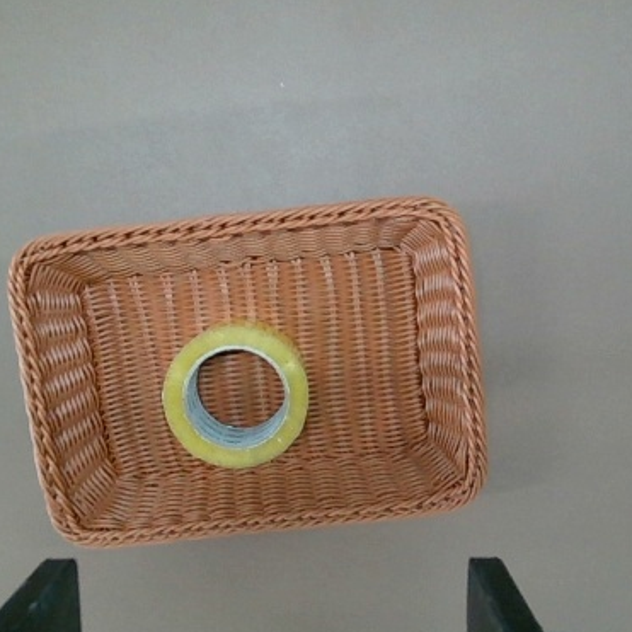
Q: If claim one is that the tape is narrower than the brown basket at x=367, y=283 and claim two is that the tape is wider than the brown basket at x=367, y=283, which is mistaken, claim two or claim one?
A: Claim two.
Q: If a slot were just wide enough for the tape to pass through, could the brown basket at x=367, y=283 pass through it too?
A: No.
